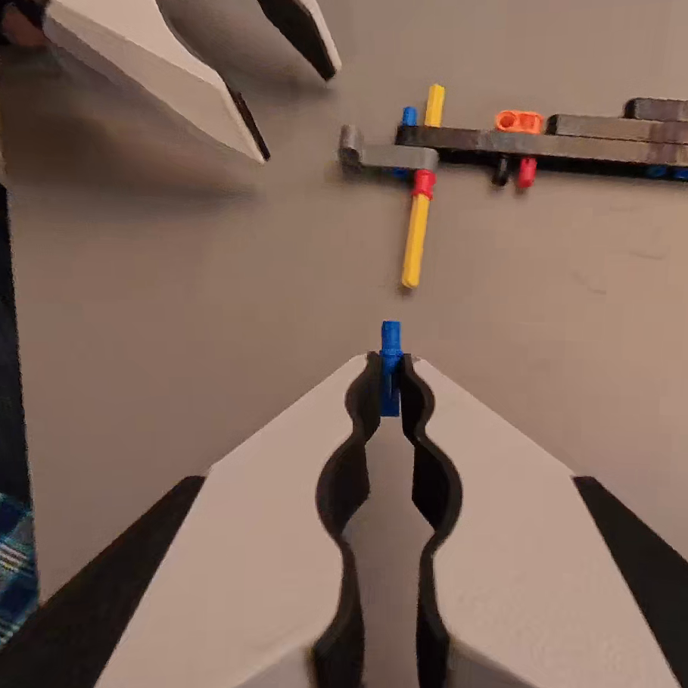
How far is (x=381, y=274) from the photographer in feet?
0.66

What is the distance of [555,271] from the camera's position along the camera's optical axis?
0.629 feet

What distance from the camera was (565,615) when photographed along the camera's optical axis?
0.221 ft

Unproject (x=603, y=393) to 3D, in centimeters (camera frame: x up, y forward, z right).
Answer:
(-1.7, 17.6, 7.9)

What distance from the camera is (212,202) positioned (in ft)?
0.72

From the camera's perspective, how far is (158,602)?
73mm

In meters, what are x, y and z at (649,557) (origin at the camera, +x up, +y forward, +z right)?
(-0.029, 0.075, 0.041)

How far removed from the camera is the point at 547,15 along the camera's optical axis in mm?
223

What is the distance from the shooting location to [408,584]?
0.17 meters

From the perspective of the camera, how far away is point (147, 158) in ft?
0.75

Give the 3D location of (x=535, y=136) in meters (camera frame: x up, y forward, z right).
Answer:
(0.063, 0.198, 0.062)

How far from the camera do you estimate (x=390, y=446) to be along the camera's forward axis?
0.18 m
